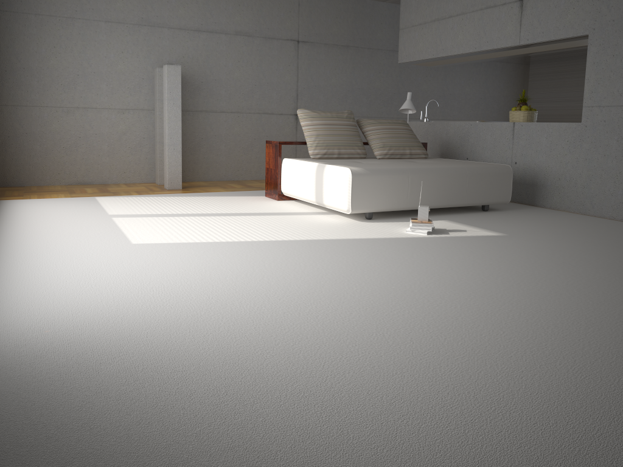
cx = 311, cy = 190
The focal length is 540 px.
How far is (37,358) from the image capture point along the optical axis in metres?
2.06

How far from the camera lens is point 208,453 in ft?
4.90

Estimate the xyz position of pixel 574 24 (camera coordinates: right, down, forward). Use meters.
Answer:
(2.93, -1.85, 5.98)

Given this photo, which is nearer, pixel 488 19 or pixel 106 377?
pixel 106 377

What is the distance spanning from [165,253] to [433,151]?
17.6 ft

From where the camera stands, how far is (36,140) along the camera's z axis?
7367mm

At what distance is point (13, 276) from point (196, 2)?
19.8 ft

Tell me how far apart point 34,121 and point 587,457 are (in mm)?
7584

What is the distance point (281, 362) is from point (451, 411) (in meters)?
0.66

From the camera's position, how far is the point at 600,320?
262cm

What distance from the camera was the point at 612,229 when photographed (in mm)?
5087

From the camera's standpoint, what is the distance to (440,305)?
2.79 m

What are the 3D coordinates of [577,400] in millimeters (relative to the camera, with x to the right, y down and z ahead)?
(906, 716, 1835)

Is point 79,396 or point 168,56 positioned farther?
point 168,56

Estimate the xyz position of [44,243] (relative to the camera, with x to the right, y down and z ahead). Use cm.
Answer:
(-198, 39, 398)

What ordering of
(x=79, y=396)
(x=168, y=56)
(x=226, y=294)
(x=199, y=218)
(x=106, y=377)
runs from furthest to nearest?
(x=168, y=56)
(x=199, y=218)
(x=226, y=294)
(x=106, y=377)
(x=79, y=396)

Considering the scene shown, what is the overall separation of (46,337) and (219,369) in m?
0.81

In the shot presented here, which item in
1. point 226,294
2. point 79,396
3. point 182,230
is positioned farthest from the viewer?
point 182,230

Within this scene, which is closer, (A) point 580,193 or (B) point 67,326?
(B) point 67,326

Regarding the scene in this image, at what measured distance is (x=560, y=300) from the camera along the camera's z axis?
2923 mm

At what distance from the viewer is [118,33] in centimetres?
769

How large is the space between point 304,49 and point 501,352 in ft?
24.7

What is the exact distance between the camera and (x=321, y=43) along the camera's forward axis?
9.18m
